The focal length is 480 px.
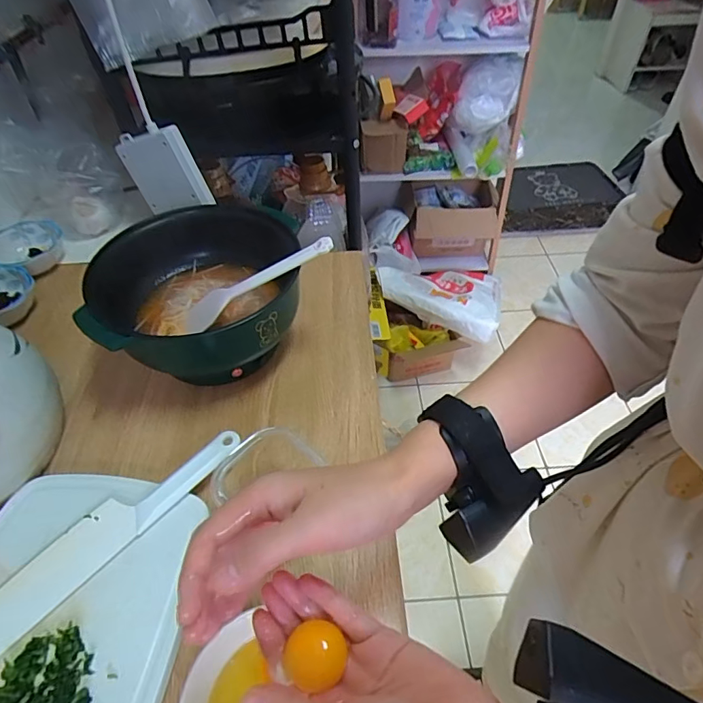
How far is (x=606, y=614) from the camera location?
34.9cm

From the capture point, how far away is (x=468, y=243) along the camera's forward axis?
1623 millimetres

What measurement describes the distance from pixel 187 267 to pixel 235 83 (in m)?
0.269

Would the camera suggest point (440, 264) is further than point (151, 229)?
Yes

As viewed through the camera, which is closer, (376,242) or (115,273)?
(115,273)

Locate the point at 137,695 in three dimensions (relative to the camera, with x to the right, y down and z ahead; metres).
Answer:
(-0.155, 0.249, 0.347)

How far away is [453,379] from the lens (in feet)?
4.794

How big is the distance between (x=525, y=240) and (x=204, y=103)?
56.08 inches

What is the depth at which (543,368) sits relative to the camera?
0.316m

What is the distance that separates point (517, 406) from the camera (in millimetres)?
312

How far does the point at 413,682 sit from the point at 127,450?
374mm

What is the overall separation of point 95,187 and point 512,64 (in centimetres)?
113.7

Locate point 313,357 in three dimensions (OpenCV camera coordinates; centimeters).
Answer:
(-4.6, 0.8, 58.0)

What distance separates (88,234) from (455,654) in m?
1.063

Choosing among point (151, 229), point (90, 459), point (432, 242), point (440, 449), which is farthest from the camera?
point (432, 242)

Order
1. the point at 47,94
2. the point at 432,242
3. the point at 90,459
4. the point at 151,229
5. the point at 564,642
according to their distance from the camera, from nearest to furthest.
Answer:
1. the point at 564,642
2. the point at 90,459
3. the point at 151,229
4. the point at 47,94
5. the point at 432,242

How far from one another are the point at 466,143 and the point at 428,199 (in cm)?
21.8

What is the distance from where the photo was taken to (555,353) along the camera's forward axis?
317 mm

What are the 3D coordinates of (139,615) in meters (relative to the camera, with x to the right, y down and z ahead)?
(-0.169, 0.210, 0.382)

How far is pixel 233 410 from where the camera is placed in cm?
53.2

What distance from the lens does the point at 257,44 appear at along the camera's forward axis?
615 mm

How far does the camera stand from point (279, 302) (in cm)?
47.8

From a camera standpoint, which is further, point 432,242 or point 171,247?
point 432,242
